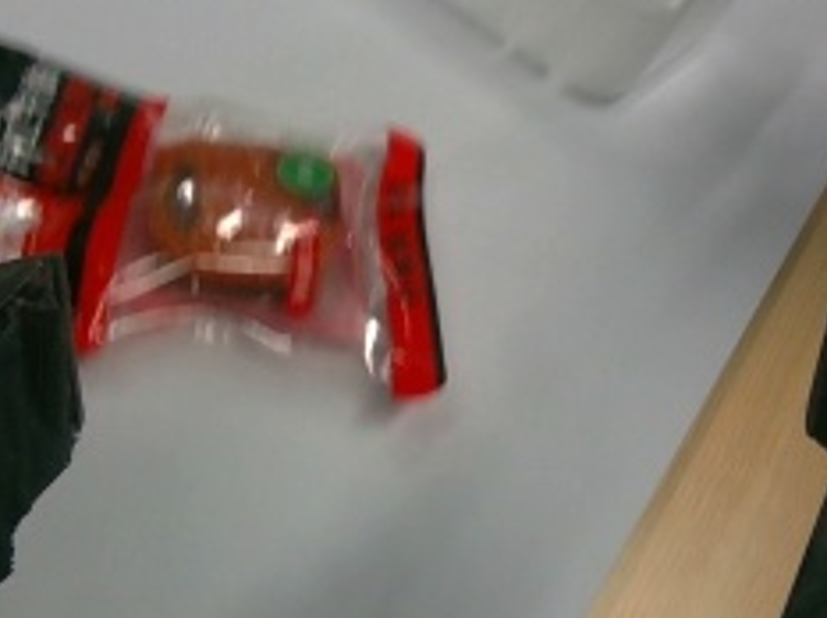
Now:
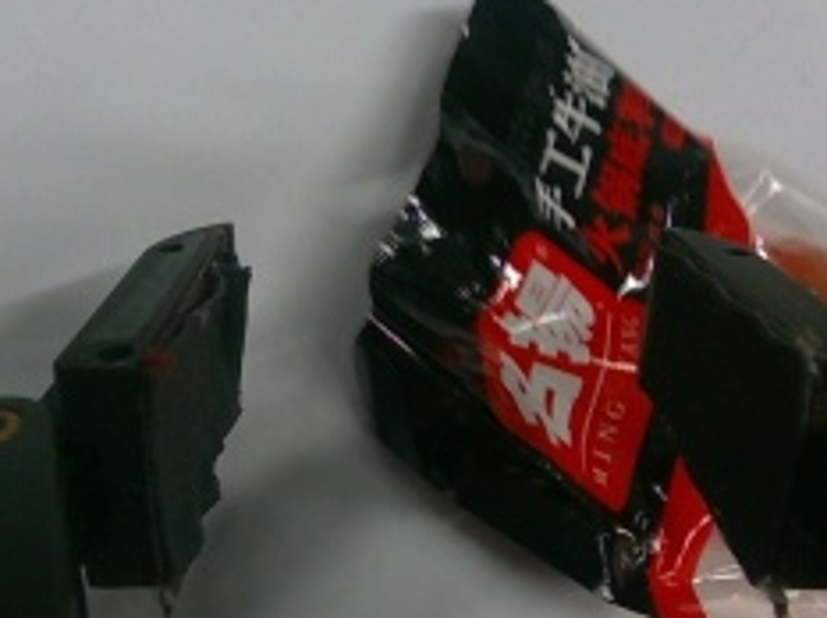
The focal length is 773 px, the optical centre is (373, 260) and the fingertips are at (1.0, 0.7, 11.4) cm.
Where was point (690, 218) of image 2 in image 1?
[110, 151]
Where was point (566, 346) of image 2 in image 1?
[13, 233]
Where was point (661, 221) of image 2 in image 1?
[99, 151]
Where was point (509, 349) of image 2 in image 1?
out of view
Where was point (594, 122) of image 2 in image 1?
[41, 108]
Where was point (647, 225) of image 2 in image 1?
[86, 155]
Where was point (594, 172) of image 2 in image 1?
[44, 132]
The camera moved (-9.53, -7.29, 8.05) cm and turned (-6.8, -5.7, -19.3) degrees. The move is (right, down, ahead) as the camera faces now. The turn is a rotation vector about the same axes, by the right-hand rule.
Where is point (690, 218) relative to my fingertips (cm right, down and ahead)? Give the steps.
Match in image 1: (110, 151)
Lens distortion: small
With the camera's turn undone = (110, 151) rotated by (6.8, 5.7, 19.3) degrees = (251, -8)
Disparity in x = 251 − 690 = -439 px
Pixels from centre = 251 − 373 = -122 px
Depth = (focal length × move right − pixels from centre × move ahead) / disparity = (773 × (-9.53) − (-122) × 8.05) / (-439) = (-7366.69 − (-982.1)) / (-439) = -6384.59 / (-439) = 14.5 cm
Right of the camera = (x − centre x) × depth / focal length = (690 − 373) × 14.5 / 773 = 5.9 cm
Down from the camera = (y − centre y) × depth / focal length = (218 − 260) × 14.5 / 773 = -0.8 cm
From the fingertips = (right, down, depth) − fingertips = (5.9, -0.8, 14.5) − (1.0, 0.7, 11.4) = (4.9, -1.5, 3.1) cm
Is that point where the fingertips would close? no
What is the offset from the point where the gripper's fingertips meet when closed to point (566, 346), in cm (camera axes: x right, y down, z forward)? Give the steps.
Match in image 1: (13, 233)
Lens distortion: small
With the camera's turn undone = (13, 233) rotated by (6.8, 5.7, 19.3) degrees = (139, 42)
Disparity in x = 139 − 566 = -427 px
Pixels from centre = 139 − 373 = -234 px
Depth = (focal length × move right − pixels from centre × move ahead) / disparity = (773 × (-9.53) − (-234) × 8.05) / (-427) = (-7366.69 − (-1883.7)) / (-427) = -5482.99 / (-427) = 12.8 cm
Right of the camera = (x − centre x) × depth / focal length = (566 − 373) × 12.8 / 773 = 3.2 cm
Down from the camera = (y − centre y) × depth / focal length = (346 − 260) × 12.8 / 773 = 1.4 cm
From the fingertips = (right, down, depth) − fingertips = (3.2, 1.4, 12.8) − (1.0, 0.7, 11.4) = (2.2, 0.7, 1.4) cm
Is that point where the fingertips would close? maybe
